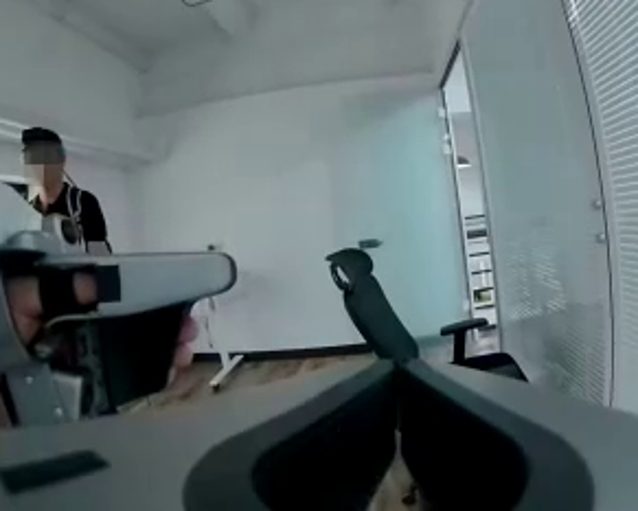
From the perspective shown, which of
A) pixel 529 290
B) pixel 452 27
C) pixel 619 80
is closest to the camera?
pixel 619 80

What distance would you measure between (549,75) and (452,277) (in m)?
2.230

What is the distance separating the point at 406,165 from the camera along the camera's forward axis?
2.816 m

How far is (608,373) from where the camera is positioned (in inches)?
29.66

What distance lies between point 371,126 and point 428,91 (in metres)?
0.645

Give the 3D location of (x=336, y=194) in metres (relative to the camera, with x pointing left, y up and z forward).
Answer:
(-0.149, 0.557, 2.990)

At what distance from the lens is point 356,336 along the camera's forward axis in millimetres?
3129

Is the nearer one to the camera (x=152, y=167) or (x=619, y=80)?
(x=619, y=80)

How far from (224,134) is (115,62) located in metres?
1.497

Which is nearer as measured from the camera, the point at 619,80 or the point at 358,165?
the point at 619,80

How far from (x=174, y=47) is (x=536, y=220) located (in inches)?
153.21

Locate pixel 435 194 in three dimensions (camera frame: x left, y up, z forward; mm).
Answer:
(-1033, 546, 2793)

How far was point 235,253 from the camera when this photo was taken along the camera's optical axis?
10.746 ft

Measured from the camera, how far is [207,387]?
9.592 ft

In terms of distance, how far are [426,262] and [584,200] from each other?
2114mm

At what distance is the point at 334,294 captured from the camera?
3116mm

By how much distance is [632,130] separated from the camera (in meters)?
0.512

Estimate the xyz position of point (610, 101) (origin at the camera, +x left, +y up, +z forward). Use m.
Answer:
(-0.732, 0.383, 0.566)

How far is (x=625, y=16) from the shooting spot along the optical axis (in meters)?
0.416

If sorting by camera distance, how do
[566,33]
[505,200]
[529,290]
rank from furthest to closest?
[505,200], [529,290], [566,33]

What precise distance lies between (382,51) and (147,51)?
2.637 meters

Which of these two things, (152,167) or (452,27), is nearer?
(452,27)

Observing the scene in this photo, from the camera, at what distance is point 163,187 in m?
3.380
